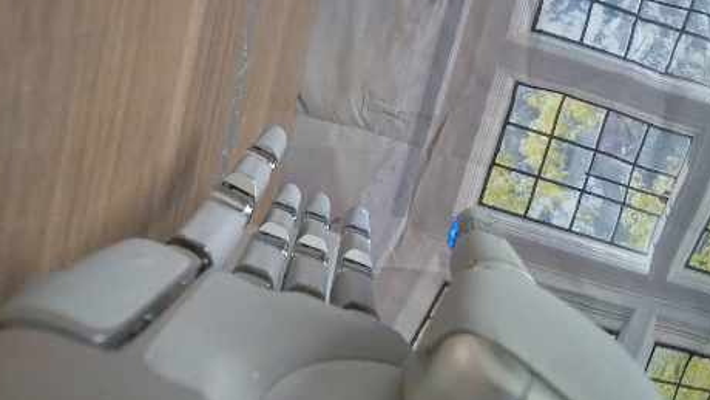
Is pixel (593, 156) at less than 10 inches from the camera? No
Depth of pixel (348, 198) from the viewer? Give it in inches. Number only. 20
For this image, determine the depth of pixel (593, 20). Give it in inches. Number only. 20
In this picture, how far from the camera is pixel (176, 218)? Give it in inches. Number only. 7
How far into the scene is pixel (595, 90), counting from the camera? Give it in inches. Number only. 20
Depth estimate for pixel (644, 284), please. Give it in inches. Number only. 21
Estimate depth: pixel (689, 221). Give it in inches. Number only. 21
